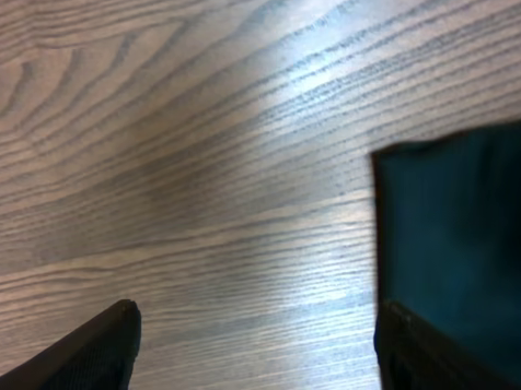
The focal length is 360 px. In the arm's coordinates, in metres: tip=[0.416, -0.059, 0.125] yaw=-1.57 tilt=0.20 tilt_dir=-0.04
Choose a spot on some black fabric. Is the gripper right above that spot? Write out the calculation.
Black fabric: pixel (493, 192)
Where the gripper would land: (256, 194)
Offset right in the image ~ 0.147 m
Offset up in the image ~ 0.003 m
Image right, in the arm's axes = (cos(yaw), sin(yaw)) = (cos(-1.57), sin(-1.57)) = (0.001, -1.000)
Image up, in the arm's axes = (-sin(yaw), cos(yaw)) = (1.000, 0.001)
Move = offset right * image right + offset up * image up = 0.147 * (0.001, -1.000) + 0.003 * (1.000, 0.001) = (0.003, -0.147) m
Goal = tip + move = (0.416, -0.059) + (0.003, -0.147) = (0.419, -0.206) m
Distance to move = sqrt(0.003**2 + (-0.147)**2) = 0.147 m
Lined up (within 0.02 m)? 0.147 >= 0.02, so no
